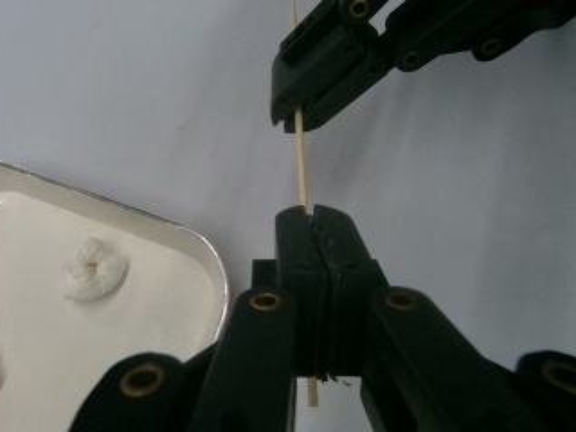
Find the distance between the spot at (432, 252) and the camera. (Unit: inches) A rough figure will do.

about 6 in

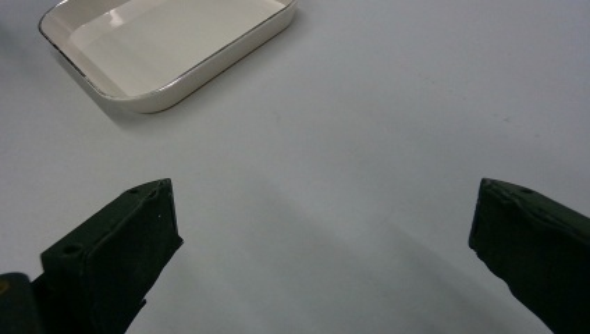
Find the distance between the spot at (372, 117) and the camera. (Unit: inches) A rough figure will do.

about 6 in

